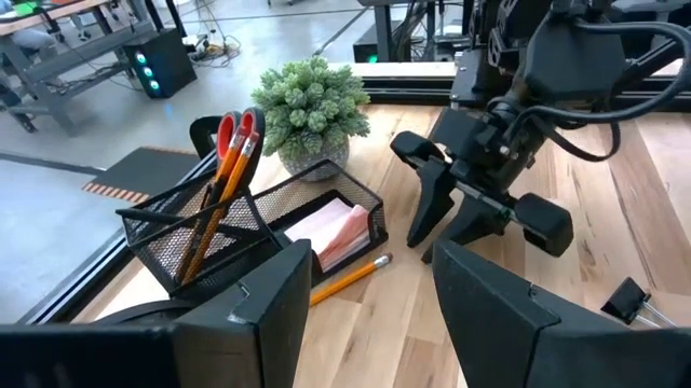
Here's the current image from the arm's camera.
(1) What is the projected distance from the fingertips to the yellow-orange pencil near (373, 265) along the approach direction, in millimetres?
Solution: I'd say 202mm.
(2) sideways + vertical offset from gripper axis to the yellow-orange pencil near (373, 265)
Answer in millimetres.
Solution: Move the gripper 14mm right and 124mm down.
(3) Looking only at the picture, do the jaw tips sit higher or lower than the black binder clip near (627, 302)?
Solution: The jaw tips are higher in the picture.
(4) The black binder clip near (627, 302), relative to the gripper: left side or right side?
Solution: Right, that's it.
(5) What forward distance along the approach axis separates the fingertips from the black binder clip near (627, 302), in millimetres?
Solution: Around 131mm to go.
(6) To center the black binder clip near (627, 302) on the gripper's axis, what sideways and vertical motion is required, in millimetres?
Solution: Move 209mm right and 115mm down.
